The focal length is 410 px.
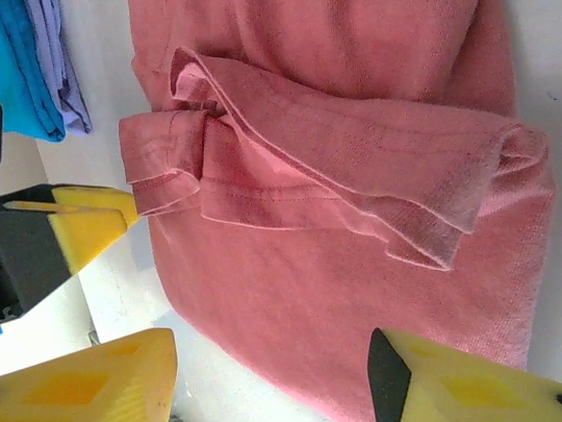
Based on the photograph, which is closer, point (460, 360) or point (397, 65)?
point (460, 360)

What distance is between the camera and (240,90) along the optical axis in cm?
15.6

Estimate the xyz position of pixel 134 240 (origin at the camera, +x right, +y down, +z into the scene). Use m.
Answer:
(-0.151, 0.030, 0.418)

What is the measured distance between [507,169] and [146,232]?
13.39 inches

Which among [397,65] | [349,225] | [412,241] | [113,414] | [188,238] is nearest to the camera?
[113,414]

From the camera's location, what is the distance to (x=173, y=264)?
28.7cm

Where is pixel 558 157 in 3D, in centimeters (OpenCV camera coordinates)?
(8.2, -1.6, 12.3)

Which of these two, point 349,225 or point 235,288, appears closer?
point 349,225

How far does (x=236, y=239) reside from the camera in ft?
0.726

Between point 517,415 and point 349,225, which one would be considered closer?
point 517,415

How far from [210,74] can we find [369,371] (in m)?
0.124

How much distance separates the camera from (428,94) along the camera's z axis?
0.413ft

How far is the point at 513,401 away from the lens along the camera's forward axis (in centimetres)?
6.4

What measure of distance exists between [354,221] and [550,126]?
0.067m

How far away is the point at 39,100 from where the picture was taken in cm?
36.4

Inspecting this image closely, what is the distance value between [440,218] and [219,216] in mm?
116

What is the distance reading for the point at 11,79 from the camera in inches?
13.98

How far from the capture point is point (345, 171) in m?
0.120

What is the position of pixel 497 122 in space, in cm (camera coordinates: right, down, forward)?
(5.1, -2.1, 9.7)

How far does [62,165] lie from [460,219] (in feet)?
1.802

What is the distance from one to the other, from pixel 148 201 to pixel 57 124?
192 millimetres

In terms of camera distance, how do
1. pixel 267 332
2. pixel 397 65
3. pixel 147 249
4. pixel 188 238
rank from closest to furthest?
pixel 397 65 → pixel 267 332 → pixel 188 238 → pixel 147 249

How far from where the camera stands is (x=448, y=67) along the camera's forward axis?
122 millimetres
